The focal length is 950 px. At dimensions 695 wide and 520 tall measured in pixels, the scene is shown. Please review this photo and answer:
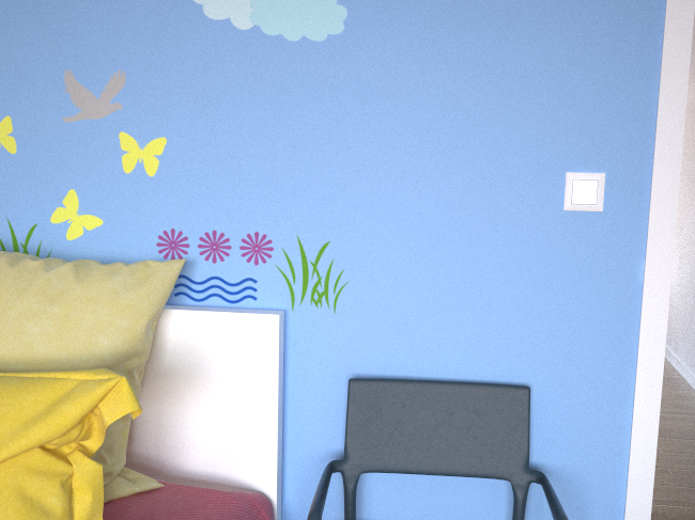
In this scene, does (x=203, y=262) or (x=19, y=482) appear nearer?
(x=19, y=482)

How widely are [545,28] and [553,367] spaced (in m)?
0.71

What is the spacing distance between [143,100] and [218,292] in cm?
45

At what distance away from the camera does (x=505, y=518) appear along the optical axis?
211 cm

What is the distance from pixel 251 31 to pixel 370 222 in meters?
0.48

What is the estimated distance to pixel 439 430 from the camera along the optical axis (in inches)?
80.1

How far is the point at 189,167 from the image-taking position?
6.93 feet

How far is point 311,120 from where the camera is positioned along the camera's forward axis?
6.78ft

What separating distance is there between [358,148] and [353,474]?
0.70 meters

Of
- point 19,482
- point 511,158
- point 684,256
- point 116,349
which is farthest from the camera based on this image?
point 684,256

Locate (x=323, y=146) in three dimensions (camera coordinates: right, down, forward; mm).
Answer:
(-52, -245, 2069)

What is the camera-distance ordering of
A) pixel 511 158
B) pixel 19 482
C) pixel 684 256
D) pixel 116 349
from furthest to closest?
1. pixel 684 256
2. pixel 511 158
3. pixel 116 349
4. pixel 19 482

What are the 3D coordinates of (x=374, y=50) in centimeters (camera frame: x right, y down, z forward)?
(6, -44, 203)

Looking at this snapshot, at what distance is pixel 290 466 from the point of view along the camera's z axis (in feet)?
7.09

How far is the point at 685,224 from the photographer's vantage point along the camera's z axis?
654cm

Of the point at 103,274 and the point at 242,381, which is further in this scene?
the point at 242,381

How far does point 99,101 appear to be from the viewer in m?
2.12

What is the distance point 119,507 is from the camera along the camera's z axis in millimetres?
1796

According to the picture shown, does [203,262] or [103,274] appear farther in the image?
[203,262]

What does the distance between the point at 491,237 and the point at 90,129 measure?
923 millimetres

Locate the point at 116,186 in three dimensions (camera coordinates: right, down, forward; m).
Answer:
(-0.52, -0.17, 2.14)

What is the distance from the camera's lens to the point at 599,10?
196 cm

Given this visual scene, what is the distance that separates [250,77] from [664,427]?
3812mm
